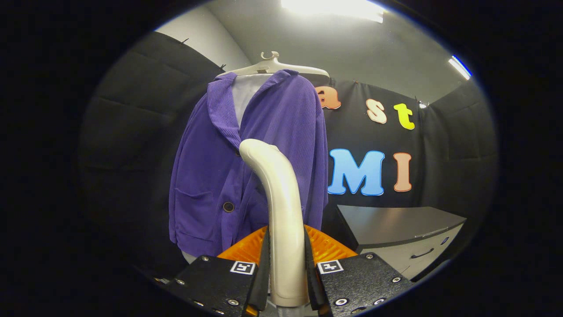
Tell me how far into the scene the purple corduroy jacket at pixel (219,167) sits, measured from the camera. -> 275 millimeters
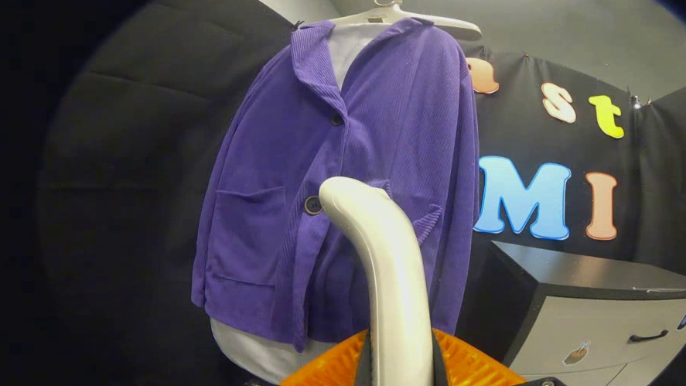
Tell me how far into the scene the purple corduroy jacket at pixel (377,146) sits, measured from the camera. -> 278 millimeters
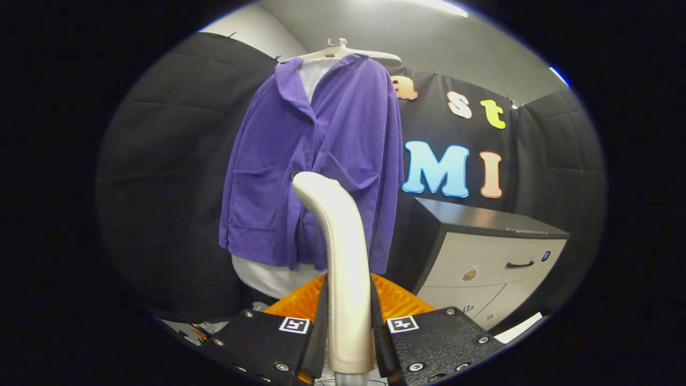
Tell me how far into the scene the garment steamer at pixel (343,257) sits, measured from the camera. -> 121 millimeters
